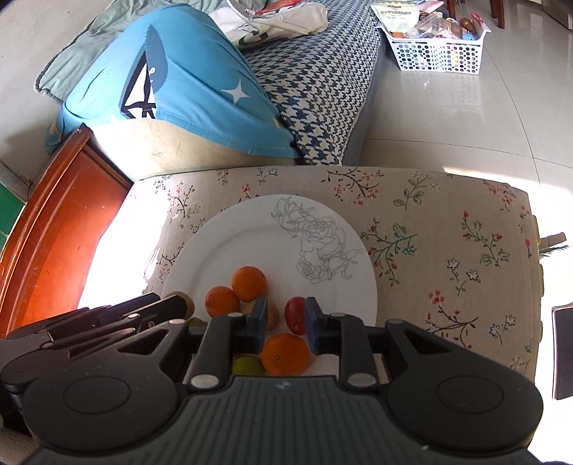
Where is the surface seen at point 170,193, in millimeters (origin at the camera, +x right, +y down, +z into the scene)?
(-161, -67, 355)

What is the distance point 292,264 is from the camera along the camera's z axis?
0.224m

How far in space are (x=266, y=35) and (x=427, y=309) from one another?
0.485 metres

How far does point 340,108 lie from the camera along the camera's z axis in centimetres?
47.0

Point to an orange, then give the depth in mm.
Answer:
[285,354], 166 mm

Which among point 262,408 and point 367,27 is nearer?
point 262,408

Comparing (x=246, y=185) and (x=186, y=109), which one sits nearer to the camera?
(x=186, y=109)

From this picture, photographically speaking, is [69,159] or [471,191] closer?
[471,191]

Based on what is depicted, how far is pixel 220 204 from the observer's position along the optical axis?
0.299m

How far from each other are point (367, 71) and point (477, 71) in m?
0.552

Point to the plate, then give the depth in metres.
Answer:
(251, 228), 0.254 metres

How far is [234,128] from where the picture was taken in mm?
259

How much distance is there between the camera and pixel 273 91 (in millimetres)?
310

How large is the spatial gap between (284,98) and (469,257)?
0.936 ft

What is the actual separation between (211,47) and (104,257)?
36.0 centimetres

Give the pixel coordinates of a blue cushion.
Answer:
(172, 93)

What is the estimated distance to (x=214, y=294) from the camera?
0.690 feet

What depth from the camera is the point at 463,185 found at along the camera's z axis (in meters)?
0.193

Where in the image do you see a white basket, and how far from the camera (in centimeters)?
[436,50], 66.7 centimeters

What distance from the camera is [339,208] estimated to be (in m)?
0.234

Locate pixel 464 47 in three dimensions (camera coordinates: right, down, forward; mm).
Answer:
(651, -693, 590)

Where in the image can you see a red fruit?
(296, 314)
